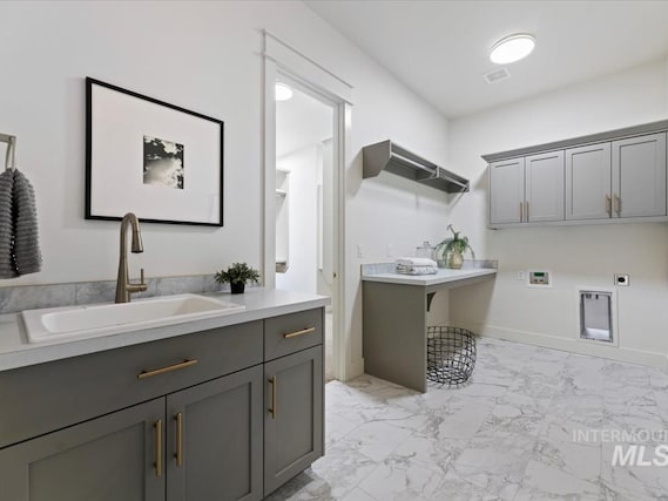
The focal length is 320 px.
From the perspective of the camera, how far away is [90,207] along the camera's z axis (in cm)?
136

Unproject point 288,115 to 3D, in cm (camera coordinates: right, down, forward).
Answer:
(-56, -167, 394)

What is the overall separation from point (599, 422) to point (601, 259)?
1870 millimetres

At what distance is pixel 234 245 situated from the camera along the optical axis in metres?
1.85

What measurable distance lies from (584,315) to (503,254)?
3.25ft

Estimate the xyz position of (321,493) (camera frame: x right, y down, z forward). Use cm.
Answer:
(-5, 108, 141)

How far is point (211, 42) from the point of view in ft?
5.77

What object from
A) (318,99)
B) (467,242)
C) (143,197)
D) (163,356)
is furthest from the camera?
(467,242)

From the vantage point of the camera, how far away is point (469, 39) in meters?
2.59

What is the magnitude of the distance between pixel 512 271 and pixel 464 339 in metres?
0.98

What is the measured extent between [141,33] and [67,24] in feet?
0.93

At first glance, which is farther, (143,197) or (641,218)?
(641,218)

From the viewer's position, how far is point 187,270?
5.42 ft

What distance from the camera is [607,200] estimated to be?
113 inches

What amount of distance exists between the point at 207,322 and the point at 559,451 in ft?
6.34

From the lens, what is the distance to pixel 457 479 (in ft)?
4.89

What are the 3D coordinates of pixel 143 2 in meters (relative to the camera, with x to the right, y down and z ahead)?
(-0.89, -1.16, 1.52)

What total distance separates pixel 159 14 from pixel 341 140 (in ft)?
4.65

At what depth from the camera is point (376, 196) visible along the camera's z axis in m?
2.97

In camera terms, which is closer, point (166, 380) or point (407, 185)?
point (166, 380)

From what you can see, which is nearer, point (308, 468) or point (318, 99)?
point (308, 468)

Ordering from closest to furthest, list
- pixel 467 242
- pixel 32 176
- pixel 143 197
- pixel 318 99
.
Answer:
pixel 32 176 → pixel 143 197 → pixel 318 99 → pixel 467 242

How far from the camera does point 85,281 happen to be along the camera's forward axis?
4.41 ft
